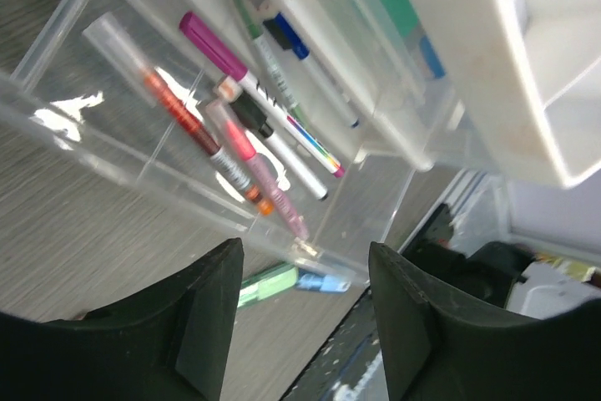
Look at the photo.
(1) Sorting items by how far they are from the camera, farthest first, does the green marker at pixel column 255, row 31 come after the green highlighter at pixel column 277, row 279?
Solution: yes
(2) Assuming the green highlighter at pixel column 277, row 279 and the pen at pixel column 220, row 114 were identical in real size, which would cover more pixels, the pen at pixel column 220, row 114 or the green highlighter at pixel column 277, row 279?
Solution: the pen
